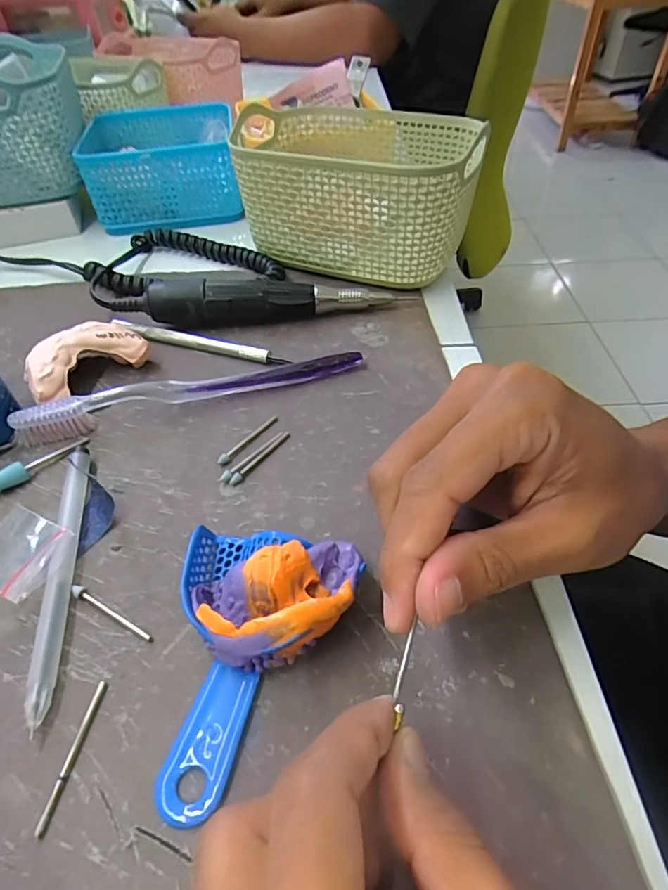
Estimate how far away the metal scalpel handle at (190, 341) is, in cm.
31.3
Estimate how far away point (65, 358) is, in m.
0.274
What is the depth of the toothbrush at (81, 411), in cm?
27.5
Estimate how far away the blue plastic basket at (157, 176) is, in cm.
46.0
